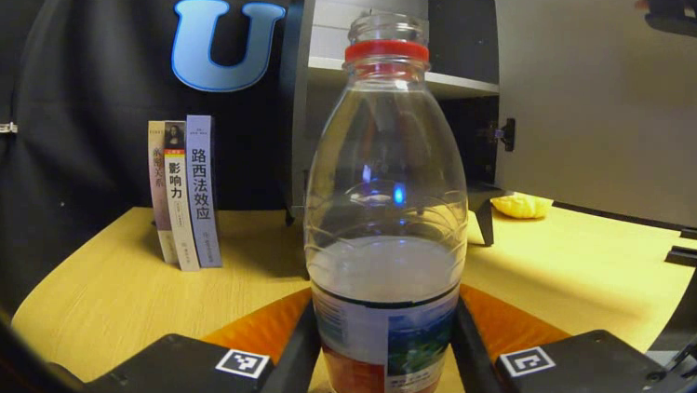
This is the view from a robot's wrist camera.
Input: The bottle at [385, 227]: less than 6 cm from camera?
Output: no
Input: In this picture, how far from the camera is the spot at [341, 115]? Report lengths in centimetres. No need to be exact. Just the number.
Output: 10
Input: I want to know how far the spot at [174, 83] is from the camera. Report lengths in centimetres. No need to be exact. Just the number.
Output: 61
Input: the spot at [487, 63] further from lens than the spot at [414, 86]
Output: yes
Input: Where along the depth axis is the spot at [542, 155], counting from the camera? Report lengths in centimetres. No need to be exact. Just the number.
Output: 37
Input: How far is the spot at [414, 86] to the spot at [528, 179]? Report lengths in centimetres. No need to be exact. Just the number.
Output: 41
Input: Could you estimate how far the spot at [364, 246] is from the camera? Report lengths in centimetres. No need to be exact. Just the number.
Output: 10
Input: What's the straight distance from the spot at [174, 83] over to the bottle at [385, 227]? Report lengths in centimetres. No need to be exact. Just the number.
Output: 76
